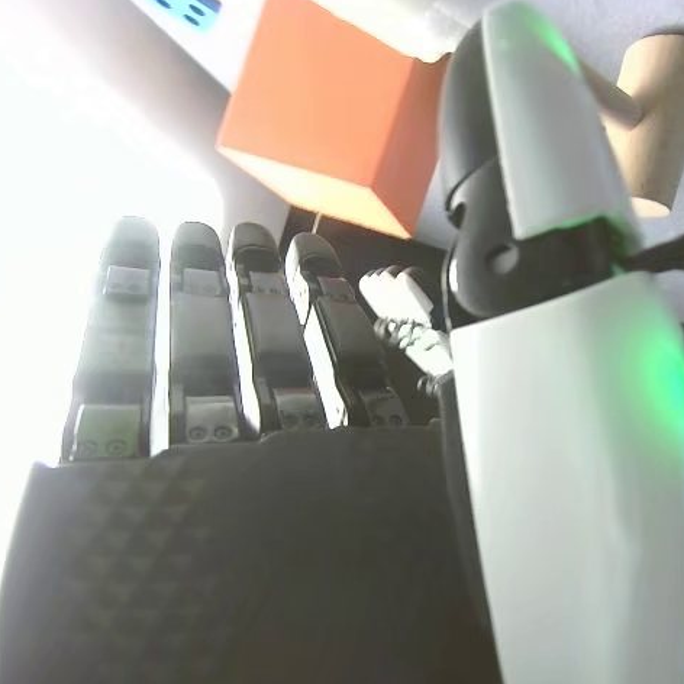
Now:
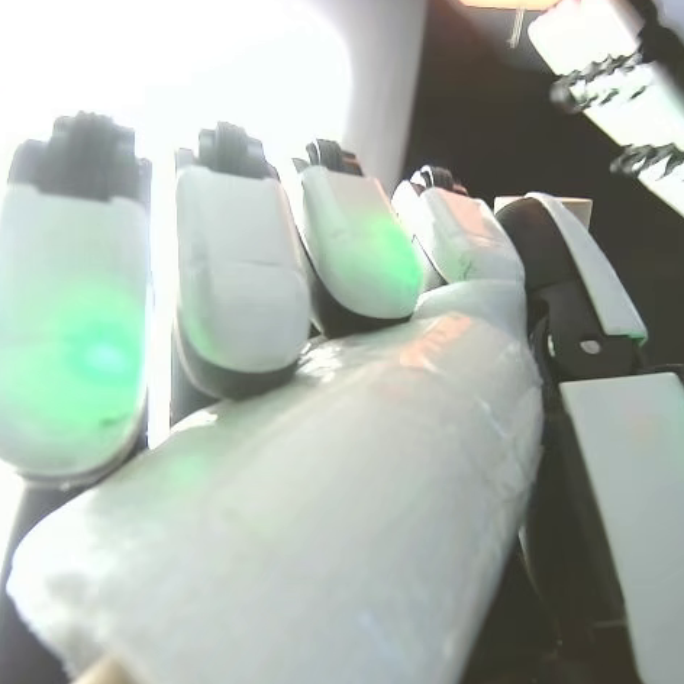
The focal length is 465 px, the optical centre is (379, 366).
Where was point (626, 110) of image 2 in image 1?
[391, 287]
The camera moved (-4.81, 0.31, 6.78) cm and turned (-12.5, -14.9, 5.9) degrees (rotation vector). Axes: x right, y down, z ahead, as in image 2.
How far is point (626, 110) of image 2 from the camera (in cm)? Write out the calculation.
Same point in image 1: (391, 287)
Lens distortion: too large to triangulate
Estimated depth ≈ 24.0 cm
